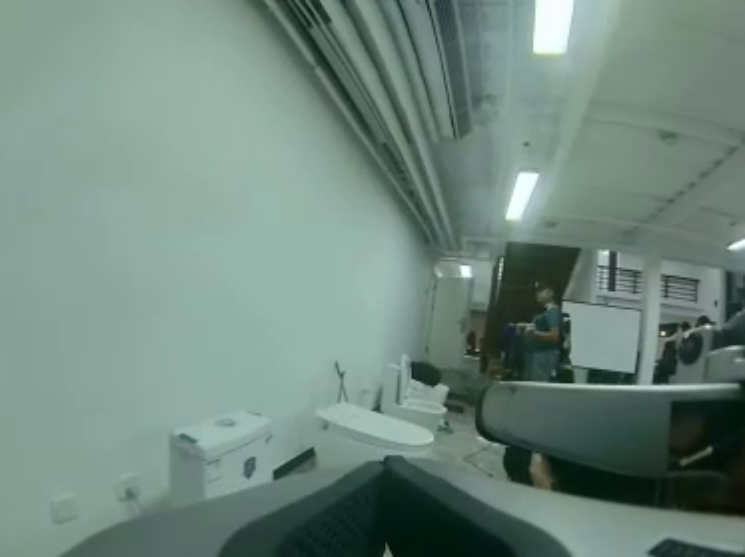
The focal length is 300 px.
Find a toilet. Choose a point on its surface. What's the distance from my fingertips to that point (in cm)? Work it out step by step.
Where the fingertips would meet: pixel (398, 456), depth ≈ 11.0 cm
Toilet: pixel (356, 434), depth ≈ 154.7 cm
Ahead = object depth - fingertip depth = 154.7 - 11.0 = 143.7 cm
Right of the fingertips ≈ -12.3 cm
Down from the fingertips ≈ 57.0 cm
Distance = sqrt(ahead^2 + right^2 + down^2) = sqrt(143.7^2 + (-12.3)^2 + 57.0^2) = 155.1 cm
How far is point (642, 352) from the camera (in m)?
3.580
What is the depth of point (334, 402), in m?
2.341
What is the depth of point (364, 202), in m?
2.380
